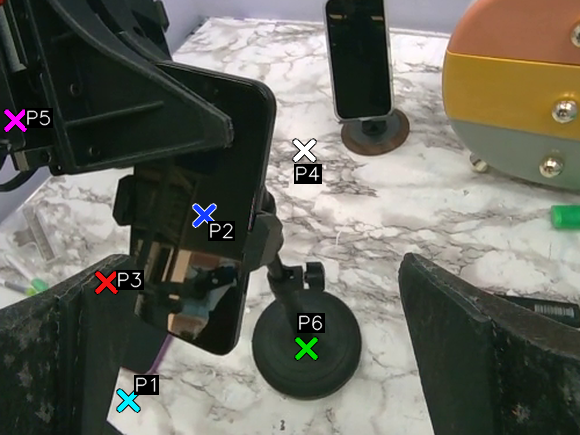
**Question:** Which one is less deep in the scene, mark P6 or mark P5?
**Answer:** Mark P5.

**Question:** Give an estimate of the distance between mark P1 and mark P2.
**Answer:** 14.6 inches.

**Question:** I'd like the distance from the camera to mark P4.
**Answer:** 25.7 inches.

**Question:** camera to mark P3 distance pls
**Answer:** 4.8 inches.

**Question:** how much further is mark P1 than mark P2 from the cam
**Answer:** 11.0 inches.

